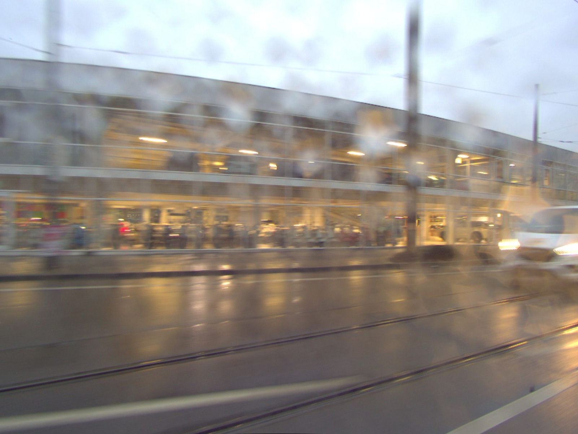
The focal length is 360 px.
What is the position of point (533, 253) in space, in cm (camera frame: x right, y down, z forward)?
(616, 90, 915)

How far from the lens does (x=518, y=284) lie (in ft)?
30.1

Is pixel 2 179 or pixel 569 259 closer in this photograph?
pixel 569 259

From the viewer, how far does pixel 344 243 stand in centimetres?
1745

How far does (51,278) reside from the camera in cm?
1028

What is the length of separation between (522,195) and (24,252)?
29.1m

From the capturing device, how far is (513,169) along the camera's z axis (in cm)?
3150

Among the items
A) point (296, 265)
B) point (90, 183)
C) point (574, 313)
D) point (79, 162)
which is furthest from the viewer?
point (90, 183)

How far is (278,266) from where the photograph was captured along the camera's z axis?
36.8 ft

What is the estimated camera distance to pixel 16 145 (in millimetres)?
13143

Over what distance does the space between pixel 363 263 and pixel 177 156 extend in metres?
8.58

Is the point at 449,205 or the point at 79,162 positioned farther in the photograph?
the point at 449,205

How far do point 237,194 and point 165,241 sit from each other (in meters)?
5.02

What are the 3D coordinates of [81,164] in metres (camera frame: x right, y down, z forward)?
(-8.02, -1.96, 13.54)

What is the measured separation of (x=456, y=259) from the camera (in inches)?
543

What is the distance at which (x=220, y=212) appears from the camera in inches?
597

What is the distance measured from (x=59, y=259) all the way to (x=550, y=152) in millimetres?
32432

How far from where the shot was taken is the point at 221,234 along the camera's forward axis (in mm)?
15332

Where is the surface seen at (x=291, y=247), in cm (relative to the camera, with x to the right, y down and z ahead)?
(10, 134, 1619)

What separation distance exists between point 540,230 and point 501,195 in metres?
16.4

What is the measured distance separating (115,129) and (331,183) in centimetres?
1156

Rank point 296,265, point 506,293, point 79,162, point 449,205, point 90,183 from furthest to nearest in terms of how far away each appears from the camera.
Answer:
point 449,205
point 90,183
point 79,162
point 296,265
point 506,293

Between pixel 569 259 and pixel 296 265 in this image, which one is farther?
pixel 296 265
